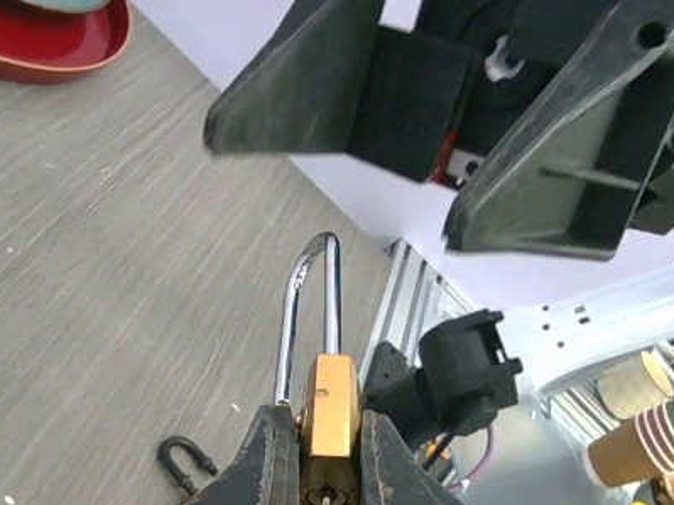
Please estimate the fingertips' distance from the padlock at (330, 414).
2.6 cm
